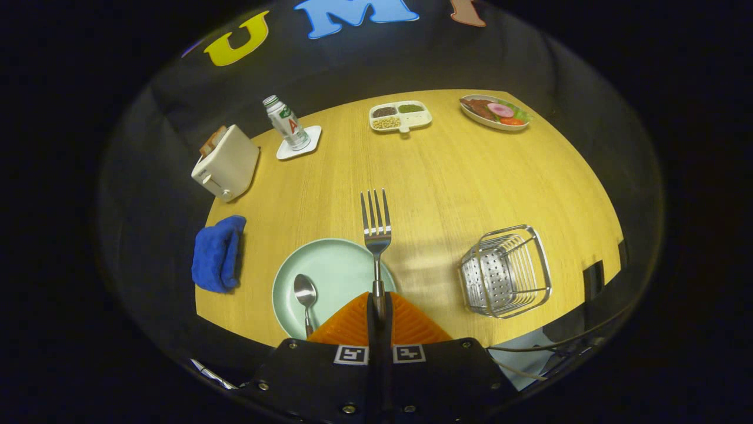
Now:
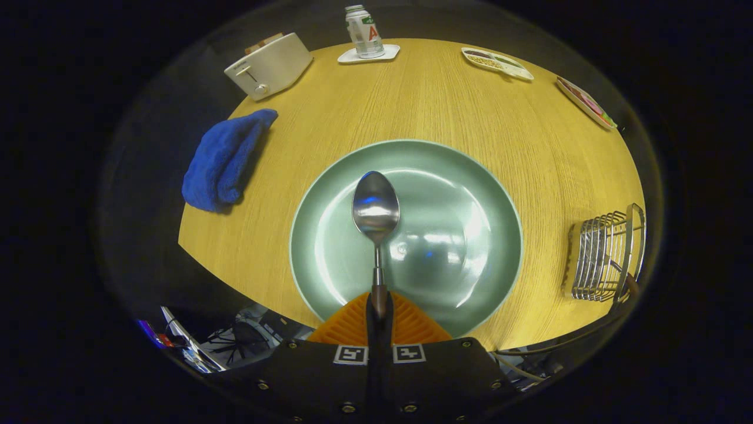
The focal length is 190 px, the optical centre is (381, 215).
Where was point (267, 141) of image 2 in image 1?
[244, 242]
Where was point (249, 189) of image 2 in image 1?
[242, 277]
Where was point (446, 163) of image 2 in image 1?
[346, 249]
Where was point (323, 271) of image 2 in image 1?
[297, 322]
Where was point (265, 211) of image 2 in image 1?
[256, 290]
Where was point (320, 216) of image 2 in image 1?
[286, 292]
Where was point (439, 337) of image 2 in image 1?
on the gripper
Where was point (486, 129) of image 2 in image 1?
[379, 207]
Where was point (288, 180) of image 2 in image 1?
[265, 269]
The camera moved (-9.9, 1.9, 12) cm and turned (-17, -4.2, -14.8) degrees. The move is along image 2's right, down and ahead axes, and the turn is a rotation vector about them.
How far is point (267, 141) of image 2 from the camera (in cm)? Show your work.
Match in image 1: (244, 242)
Lens distortion: too large to triangulate
Depth by eye ≈ 24.6 cm
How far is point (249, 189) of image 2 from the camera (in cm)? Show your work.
Match in image 1: (242, 277)
Lens distortion: too large to triangulate
Depth by eye ≈ 23.3 cm
